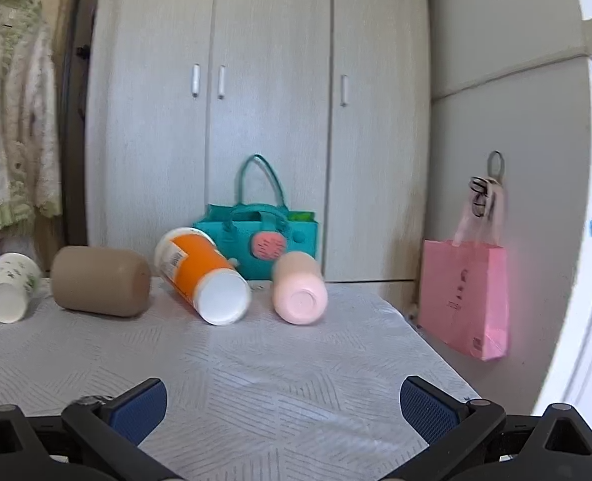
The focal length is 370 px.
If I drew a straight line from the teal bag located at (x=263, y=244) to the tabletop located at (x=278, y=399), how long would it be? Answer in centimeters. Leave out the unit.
61.9
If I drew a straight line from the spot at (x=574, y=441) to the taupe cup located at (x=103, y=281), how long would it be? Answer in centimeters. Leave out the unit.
40.9
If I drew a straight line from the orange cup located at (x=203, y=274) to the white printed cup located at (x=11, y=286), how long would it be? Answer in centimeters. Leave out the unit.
23.1
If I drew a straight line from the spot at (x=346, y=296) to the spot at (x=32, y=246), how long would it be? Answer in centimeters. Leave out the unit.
95.6
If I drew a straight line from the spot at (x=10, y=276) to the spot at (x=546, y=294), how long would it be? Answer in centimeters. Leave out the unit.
93.0
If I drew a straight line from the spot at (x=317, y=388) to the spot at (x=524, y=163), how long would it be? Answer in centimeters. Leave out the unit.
76.8
